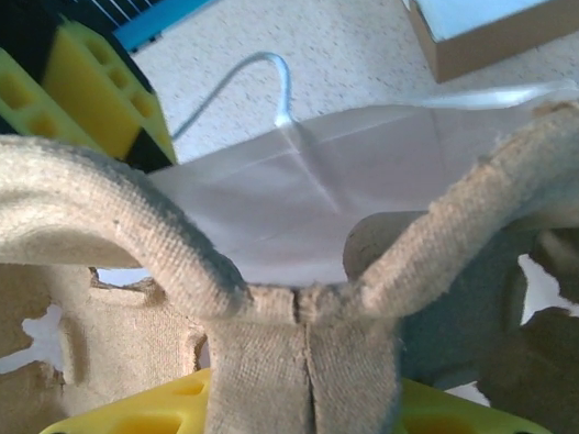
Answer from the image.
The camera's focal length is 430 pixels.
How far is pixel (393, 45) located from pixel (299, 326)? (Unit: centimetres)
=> About 43 cm, straight-line.
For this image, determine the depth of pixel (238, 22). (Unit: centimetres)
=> Maybe 51 cm.
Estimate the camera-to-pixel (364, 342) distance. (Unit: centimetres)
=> That's 6 cm.
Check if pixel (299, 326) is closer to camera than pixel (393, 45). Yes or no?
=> Yes.
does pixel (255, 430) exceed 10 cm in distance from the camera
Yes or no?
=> No.
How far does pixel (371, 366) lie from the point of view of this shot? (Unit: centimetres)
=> The depth is 6 cm.
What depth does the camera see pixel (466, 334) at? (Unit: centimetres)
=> Roughly 10 cm from the viewpoint.
